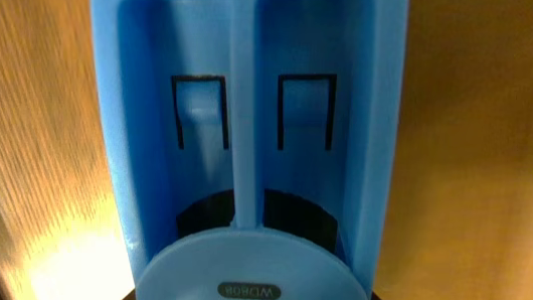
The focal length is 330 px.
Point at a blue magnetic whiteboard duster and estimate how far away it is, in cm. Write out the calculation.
Location: (250, 80)
Edge pixels: (112, 176), (389, 176)
Size in pixels = 389 - 112 = 277 px
Physical size ≈ 5.2 cm
Depth = focal length · physical size / size in pixels = 330 · 5.2 / 277 = 6.2 cm
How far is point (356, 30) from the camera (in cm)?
6.0
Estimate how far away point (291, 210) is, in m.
0.073
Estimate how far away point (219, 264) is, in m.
0.064
